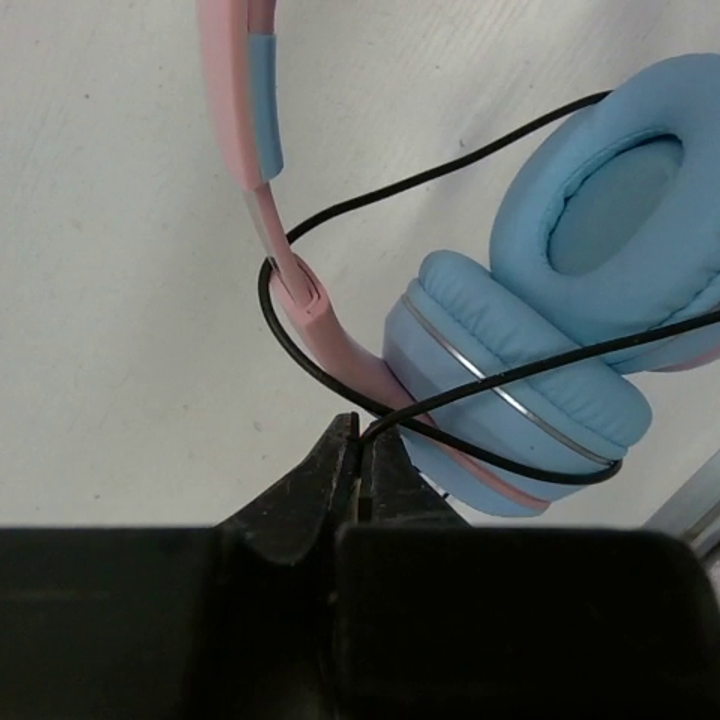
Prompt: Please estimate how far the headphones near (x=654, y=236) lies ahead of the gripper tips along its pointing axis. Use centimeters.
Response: about 3.4 centimeters

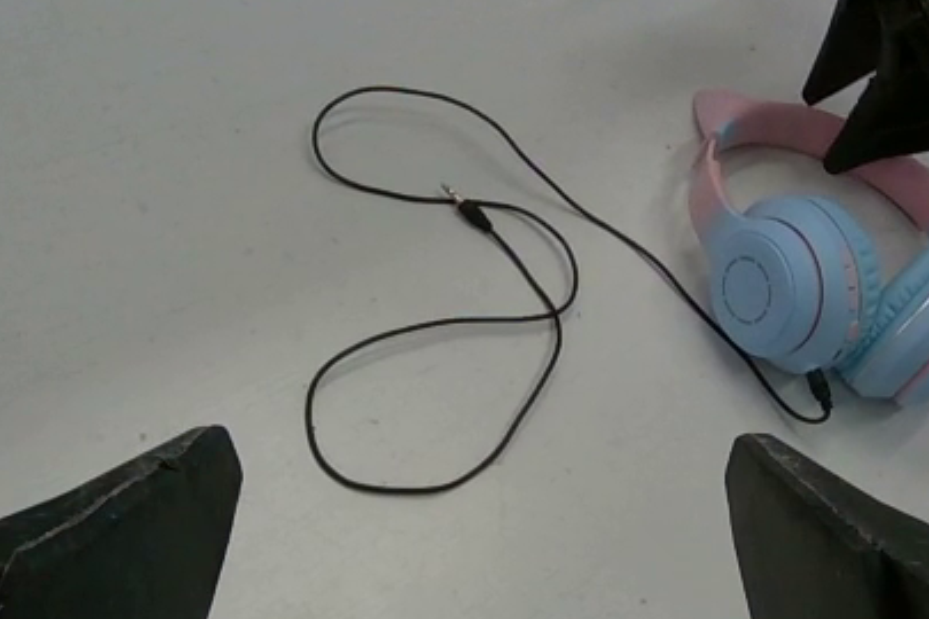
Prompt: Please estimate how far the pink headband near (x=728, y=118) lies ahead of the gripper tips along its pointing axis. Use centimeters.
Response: about 35.4 centimeters

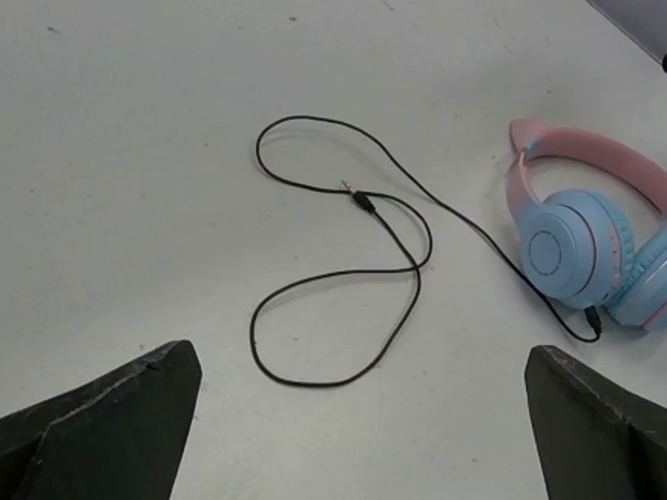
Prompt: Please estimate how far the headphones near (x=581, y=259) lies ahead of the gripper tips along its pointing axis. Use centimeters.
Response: about 19.8 centimeters

